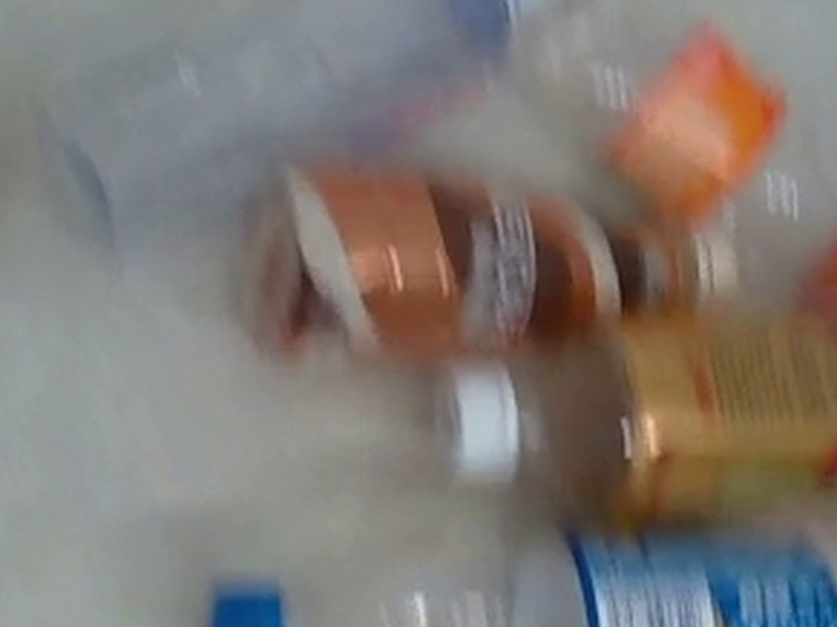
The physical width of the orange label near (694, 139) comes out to 55 mm.
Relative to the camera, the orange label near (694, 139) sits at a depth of 377 mm.
